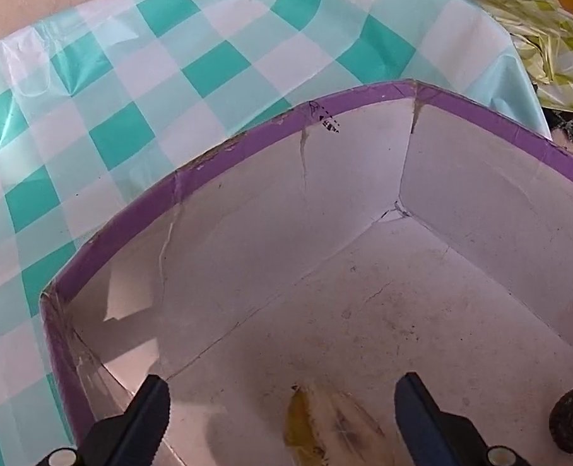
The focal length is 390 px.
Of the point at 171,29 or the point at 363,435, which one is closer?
the point at 363,435

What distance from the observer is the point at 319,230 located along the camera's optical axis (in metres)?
0.26

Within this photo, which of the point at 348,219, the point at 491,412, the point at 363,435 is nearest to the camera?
the point at 363,435

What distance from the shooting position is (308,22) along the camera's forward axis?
0.33 m

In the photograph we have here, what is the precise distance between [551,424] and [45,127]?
1.684 feet

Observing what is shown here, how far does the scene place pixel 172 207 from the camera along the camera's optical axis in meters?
0.17

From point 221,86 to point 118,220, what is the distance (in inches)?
9.58

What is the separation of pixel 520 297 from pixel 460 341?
2.54 inches

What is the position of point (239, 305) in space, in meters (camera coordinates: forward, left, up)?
(0.235, 0.029, -0.044)

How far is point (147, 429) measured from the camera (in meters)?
0.08

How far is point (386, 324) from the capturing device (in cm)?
23.7

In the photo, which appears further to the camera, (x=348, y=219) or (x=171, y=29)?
(x=171, y=29)

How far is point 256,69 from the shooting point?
34.1 centimetres

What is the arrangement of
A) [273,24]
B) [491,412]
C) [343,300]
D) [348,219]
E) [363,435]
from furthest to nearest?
[273,24], [348,219], [343,300], [491,412], [363,435]

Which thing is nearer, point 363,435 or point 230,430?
point 363,435

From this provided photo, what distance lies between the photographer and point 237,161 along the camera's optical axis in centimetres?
18.4

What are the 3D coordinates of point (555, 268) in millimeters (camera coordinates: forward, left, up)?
(211, -177, -17)

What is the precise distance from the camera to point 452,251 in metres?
0.28

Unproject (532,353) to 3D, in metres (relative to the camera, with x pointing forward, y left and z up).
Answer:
(0.216, -0.168, -0.077)

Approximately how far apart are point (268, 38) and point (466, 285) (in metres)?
0.29

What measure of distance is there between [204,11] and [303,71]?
0.514ft

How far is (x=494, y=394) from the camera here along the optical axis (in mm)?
200

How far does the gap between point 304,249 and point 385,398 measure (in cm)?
10.8
